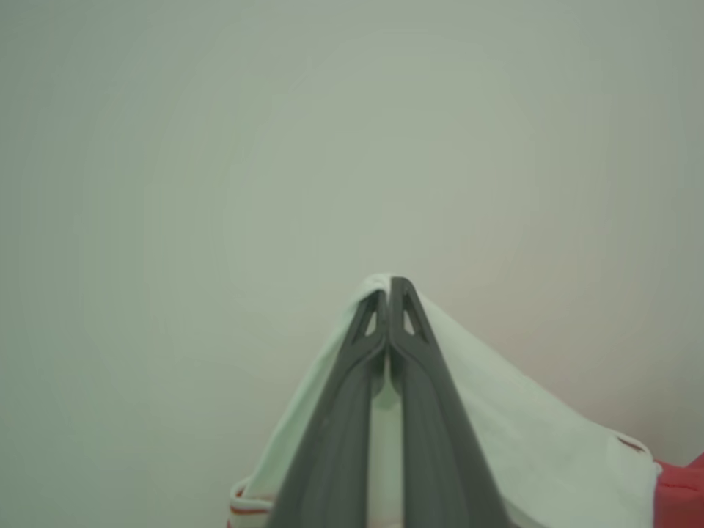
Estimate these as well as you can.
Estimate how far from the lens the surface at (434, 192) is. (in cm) approximately 33.1 cm
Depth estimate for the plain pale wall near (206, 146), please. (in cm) approximately 29.5 cm
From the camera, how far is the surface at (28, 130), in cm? approximately 27.3 cm
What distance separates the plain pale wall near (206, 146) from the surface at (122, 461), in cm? approximately 23.8 cm
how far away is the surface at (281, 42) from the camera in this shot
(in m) approximately 0.298 m
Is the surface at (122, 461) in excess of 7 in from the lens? yes
